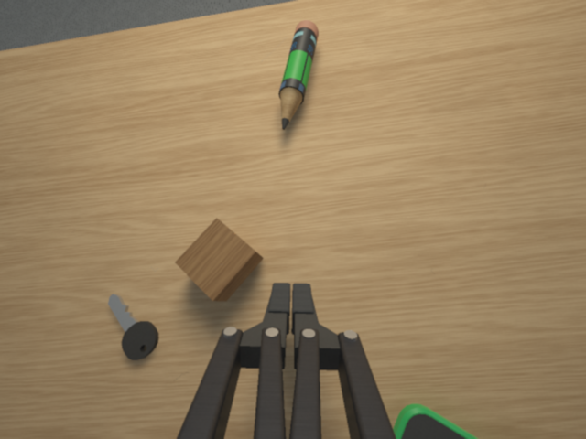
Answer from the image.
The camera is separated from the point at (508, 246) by 14.2 centimeters.
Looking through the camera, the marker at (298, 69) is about 17.7 centimeters away.
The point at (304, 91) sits 17.9 centimeters from the camera.
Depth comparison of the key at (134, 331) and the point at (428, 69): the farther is the point at (428, 69).
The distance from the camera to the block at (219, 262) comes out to 13.6 centimeters.
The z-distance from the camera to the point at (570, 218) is 14.4 centimeters.
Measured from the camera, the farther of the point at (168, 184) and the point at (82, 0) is the point at (82, 0).
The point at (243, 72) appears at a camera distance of 20.7 centimeters.
